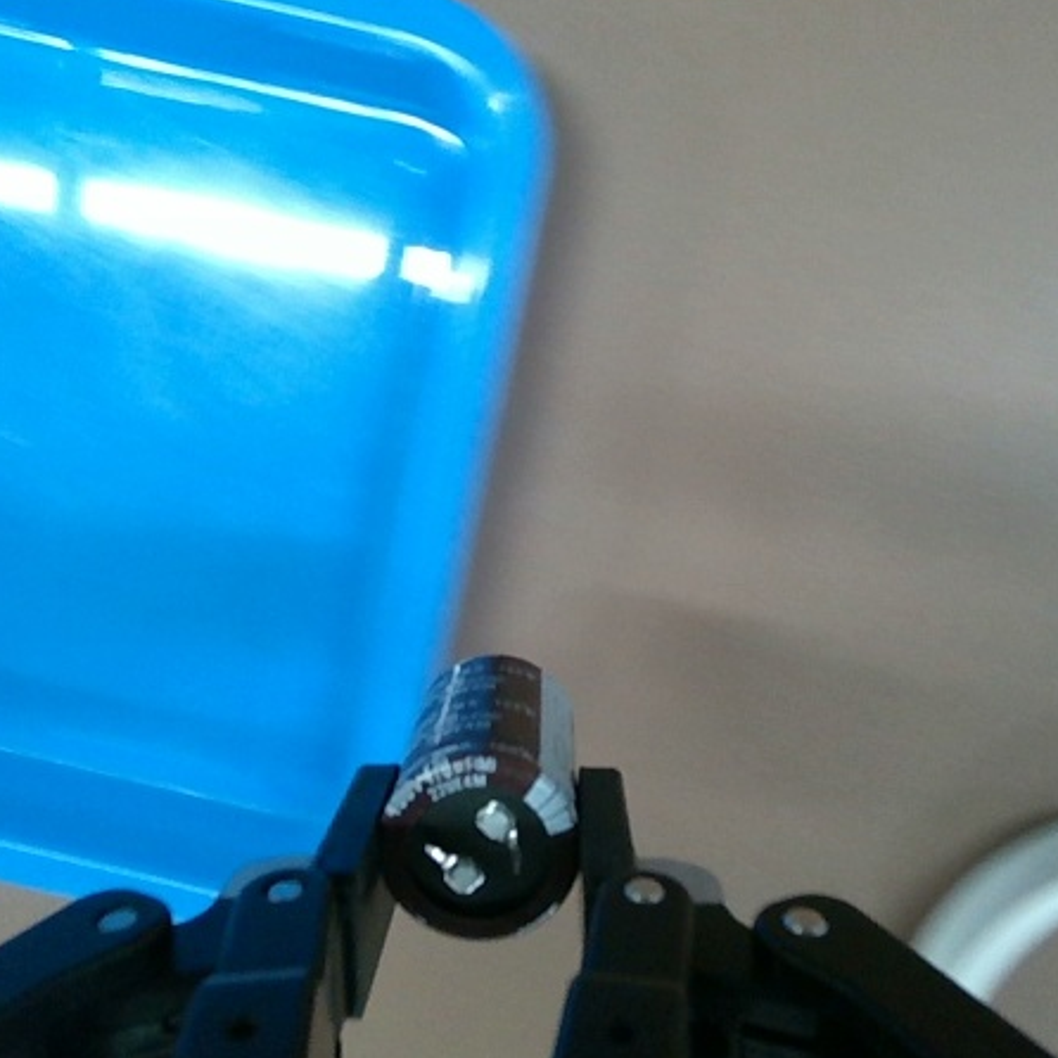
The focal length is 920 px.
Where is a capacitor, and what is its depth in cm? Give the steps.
Position in the image: (480, 814)
Endpoints: (392, 795), (575, 795)
Apparent size = 575 - 392 = 183 px
Actual size: about 2.7 cm
Depth = focal length * actual size / apparent size = 920 * 2.7 / 183 = 13.6 cm
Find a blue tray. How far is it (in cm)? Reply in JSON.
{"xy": [160, 217], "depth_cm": 26.1}
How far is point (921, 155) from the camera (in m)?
0.25
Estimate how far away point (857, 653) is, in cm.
27.6
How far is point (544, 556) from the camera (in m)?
0.27
